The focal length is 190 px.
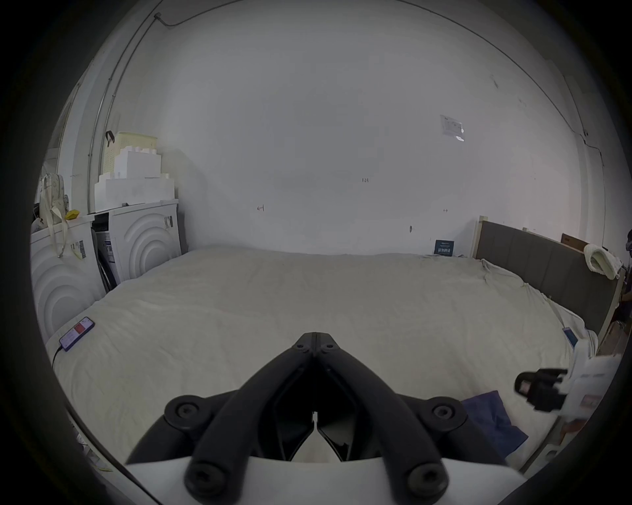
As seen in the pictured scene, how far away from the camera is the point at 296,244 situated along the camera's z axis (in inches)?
46.29

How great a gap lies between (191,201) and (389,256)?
4.594 feet

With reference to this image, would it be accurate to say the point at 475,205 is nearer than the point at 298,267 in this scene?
No

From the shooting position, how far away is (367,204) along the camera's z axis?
43.08 inches

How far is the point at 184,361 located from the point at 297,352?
39.3 centimetres

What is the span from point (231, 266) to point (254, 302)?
349 mm

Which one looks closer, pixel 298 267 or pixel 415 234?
pixel 298 267

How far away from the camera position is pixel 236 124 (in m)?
0.951

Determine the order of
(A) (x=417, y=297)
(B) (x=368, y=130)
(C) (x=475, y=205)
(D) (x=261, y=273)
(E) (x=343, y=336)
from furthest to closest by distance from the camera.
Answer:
(C) (x=475, y=205) → (B) (x=368, y=130) → (D) (x=261, y=273) → (A) (x=417, y=297) → (E) (x=343, y=336)

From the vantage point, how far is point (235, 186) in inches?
42.41

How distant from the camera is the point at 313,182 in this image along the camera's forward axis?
1064mm

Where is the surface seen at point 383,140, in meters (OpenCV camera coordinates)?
(0.417, -0.699, 0.973)

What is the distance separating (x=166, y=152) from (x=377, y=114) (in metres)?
1.547

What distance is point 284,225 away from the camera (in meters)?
1.143

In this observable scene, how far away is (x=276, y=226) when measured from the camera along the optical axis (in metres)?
1.146

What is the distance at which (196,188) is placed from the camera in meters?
1.083

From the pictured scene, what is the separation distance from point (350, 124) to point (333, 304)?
1029 mm

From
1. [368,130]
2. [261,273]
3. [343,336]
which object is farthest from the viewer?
[368,130]

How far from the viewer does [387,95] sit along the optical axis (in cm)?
87.1

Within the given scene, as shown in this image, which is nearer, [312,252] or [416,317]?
[416,317]

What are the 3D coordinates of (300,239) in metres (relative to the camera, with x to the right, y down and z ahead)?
(-0.100, -0.086, 1.165)

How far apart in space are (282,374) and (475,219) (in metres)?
1.632

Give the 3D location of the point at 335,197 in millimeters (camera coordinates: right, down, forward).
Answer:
(116, -334, 1087)
